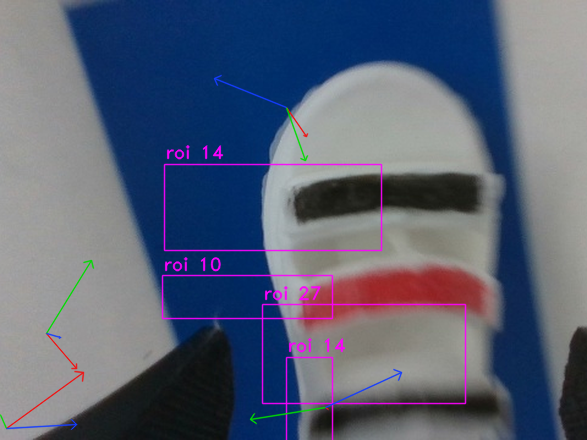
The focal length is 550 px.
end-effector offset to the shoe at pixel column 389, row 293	left: 0.2 cm, up: 1.7 cm, forward: 0.2 cm
